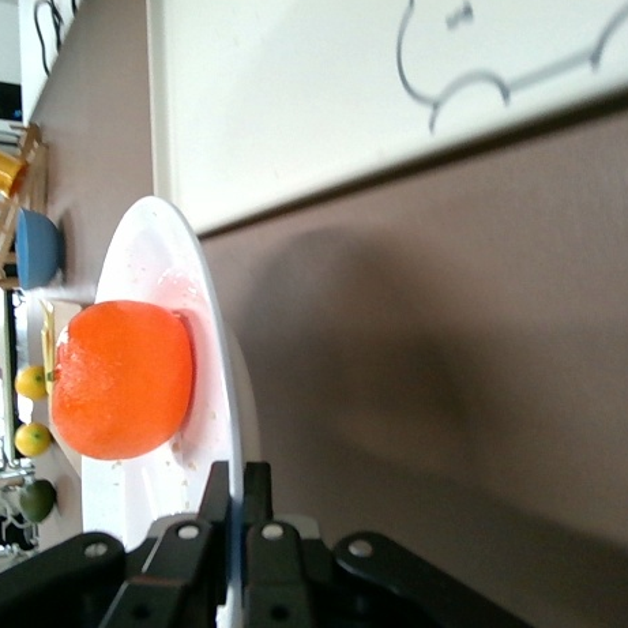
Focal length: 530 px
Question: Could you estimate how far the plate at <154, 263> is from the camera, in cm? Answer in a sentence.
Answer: From the lens, the plate at <154, 263> is about 25.1 cm away.

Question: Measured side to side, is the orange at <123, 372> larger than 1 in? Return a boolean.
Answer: True

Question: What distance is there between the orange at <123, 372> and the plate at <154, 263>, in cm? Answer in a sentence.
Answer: The estimated distance from the plate at <154, 263> to the orange at <123, 372> is 6.1 cm.

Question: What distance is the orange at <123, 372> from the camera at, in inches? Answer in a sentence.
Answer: From the viewpoint of this photo, the orange at <123, 372> is 8.4 in away.

